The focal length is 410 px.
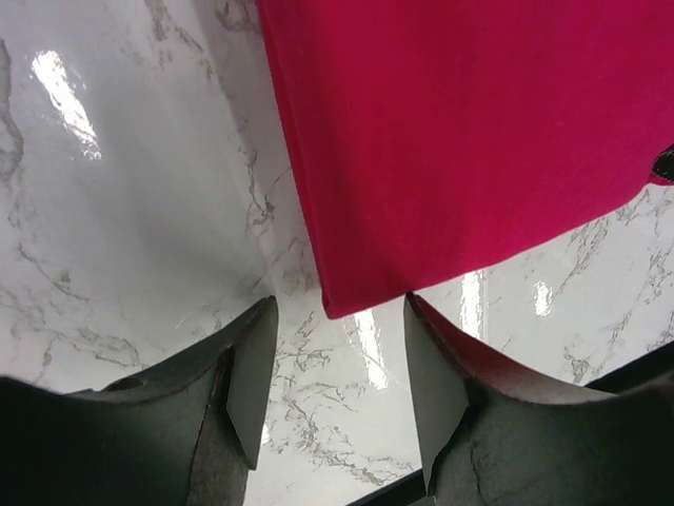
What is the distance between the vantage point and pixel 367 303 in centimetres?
15.4

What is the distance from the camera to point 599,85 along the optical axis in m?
0.14

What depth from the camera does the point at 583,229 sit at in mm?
192

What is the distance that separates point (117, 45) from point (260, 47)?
0.03 meters

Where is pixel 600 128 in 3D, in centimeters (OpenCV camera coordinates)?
(9.7, -4.8, 15.4)

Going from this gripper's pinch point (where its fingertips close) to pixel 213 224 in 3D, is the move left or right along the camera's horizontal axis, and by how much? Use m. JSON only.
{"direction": "left", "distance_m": 0.039}

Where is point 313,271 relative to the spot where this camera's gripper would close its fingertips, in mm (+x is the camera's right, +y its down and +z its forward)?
(-9, -12, 1)

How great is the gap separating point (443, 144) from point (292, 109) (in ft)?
0.17

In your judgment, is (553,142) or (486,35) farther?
(553,142)

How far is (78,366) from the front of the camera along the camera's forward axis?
0.14 meters

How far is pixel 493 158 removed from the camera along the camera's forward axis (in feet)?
0.47

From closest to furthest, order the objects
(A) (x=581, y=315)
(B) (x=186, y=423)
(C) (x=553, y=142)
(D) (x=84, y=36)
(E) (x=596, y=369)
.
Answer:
(B) (x=186, y=423) → (D) (x=84, y=36) → (C) (x=553, y=142) → (A) (x=581, y=315) → (E) (x=596, y=369)

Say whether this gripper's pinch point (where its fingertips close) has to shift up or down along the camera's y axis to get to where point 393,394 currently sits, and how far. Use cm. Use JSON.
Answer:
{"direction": "down", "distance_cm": 5.1}

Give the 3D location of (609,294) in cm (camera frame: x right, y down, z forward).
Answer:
(14.8, 2.2, 22.8)

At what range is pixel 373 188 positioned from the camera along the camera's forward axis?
13.2cm

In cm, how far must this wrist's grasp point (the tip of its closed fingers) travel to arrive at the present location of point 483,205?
6.5

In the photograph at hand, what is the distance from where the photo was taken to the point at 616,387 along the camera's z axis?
0.969ft

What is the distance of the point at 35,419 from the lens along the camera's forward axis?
3.8 centimetres

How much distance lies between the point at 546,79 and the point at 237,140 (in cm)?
10.2

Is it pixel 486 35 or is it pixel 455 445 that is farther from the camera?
pixel 486 35

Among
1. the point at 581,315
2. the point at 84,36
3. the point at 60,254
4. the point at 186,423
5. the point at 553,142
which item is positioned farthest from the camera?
the point at 581,315

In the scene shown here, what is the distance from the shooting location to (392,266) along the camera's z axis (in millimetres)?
149

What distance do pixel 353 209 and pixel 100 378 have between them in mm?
105

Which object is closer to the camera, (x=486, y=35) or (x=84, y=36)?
(x=84, y=36)

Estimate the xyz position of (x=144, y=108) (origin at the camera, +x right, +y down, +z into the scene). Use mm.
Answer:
(-51, -38, 106)

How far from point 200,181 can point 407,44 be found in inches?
2.78

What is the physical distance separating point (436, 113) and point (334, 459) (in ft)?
0.58
